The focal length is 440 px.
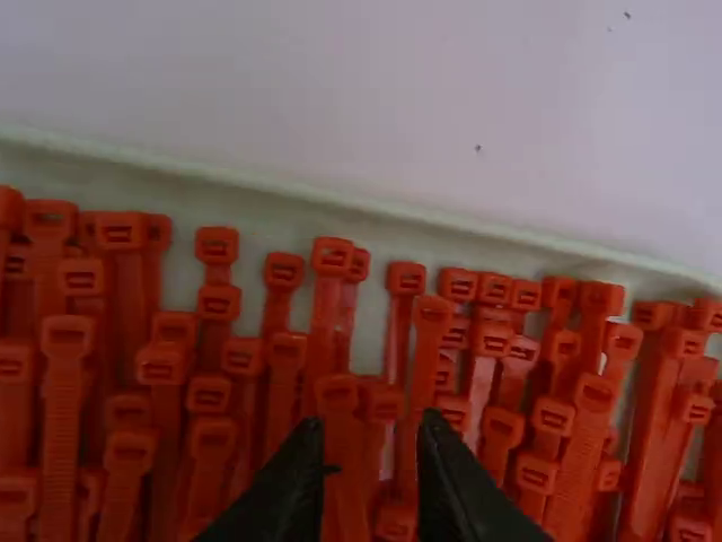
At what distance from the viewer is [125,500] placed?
0.094 metres

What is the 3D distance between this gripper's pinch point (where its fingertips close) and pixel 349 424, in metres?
0.012

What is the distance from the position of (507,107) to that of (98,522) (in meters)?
0.144

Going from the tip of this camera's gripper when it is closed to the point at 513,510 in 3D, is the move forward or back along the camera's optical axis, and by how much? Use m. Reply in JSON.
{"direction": "back", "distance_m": 0.037}

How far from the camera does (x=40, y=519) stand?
0.302 feet

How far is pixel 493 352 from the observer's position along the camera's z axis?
0.108m

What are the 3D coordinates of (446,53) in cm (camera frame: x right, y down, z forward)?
(2.1, -6.1, 12.1)

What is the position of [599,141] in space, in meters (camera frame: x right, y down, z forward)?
(0.068, -0.040, 0.130)

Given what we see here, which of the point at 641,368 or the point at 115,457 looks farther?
the point at 641,368

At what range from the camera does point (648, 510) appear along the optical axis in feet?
0.390

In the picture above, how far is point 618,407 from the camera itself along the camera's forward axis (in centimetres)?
12.3

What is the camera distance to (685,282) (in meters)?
0.121

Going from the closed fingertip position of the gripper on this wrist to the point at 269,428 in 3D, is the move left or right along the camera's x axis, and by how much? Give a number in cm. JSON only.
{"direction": "left", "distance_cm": 2.4}

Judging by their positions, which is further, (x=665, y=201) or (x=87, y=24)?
(x=665, y=201)

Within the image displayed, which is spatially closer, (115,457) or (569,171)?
(115,457)

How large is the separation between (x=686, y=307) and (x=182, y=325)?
132 millimetres

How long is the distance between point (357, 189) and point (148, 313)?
0.192 ft

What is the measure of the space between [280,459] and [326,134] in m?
0.079

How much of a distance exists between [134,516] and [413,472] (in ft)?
0.209

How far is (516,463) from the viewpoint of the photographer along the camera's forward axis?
4.28 inches

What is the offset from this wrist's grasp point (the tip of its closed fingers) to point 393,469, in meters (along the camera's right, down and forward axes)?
(0.005, 0.014, 0.016)

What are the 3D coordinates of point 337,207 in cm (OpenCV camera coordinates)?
(-0.8, -1.6, 10.7)

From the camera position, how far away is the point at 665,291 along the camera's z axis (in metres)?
0.123

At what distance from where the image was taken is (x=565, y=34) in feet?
0.419

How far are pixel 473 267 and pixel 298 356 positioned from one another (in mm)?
51
